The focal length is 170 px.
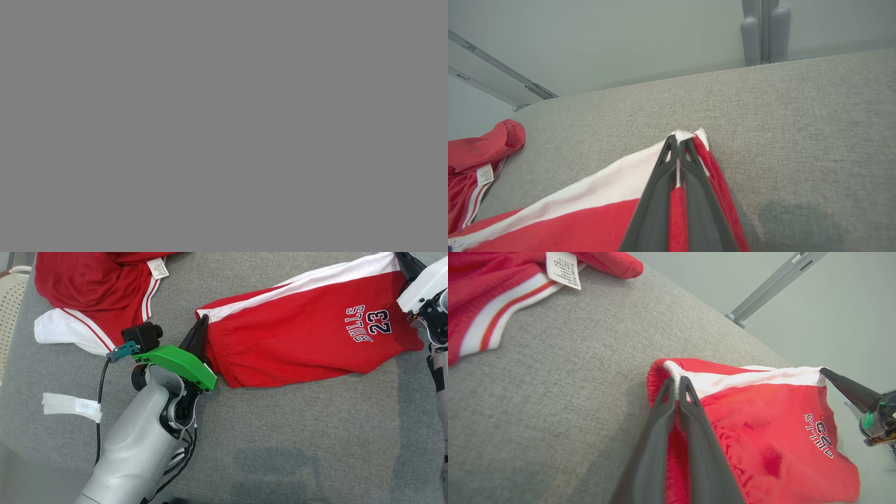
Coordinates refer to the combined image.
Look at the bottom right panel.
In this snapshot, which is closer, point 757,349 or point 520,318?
point 520,318

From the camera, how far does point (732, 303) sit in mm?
598

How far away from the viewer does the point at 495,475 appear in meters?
0.076

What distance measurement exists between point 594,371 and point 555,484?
2.72 inches

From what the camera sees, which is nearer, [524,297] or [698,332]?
[524,297]

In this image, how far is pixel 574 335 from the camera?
0.127m

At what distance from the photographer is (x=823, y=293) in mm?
533

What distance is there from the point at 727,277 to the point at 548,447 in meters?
0.605

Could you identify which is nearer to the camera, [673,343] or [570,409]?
[570,409]

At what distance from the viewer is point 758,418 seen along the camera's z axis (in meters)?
0.164

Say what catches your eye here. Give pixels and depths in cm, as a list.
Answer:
- garment [763,433]: 16.8 cm

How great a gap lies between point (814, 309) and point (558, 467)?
79.1 cm

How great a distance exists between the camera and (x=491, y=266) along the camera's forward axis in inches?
3.71

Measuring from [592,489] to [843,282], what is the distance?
0.777 meters

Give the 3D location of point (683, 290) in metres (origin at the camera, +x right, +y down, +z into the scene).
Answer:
(0.018, -0.129, 0.265)

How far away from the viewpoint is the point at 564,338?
122mm

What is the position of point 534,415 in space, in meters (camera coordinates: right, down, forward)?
(-0.077, 0.024, 0.094)

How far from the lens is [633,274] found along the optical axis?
0.172m
